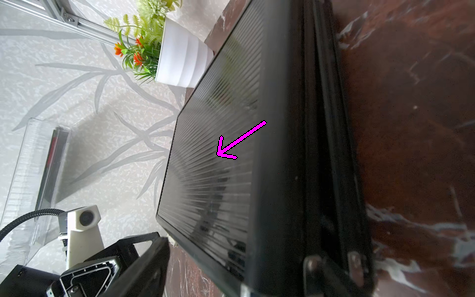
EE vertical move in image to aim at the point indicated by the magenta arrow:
Up.
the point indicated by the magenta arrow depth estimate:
14.5 cm.
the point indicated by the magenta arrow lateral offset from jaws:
Left by 1.3 cm.
